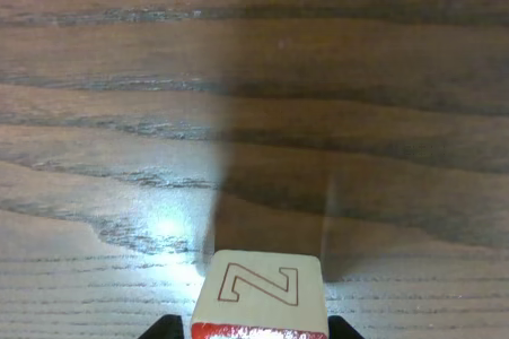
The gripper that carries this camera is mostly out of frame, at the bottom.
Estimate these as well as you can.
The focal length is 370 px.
The gripper is lined up with the block near (260,326) once it moves 0.3 cm to the right and 1.5 cm up.
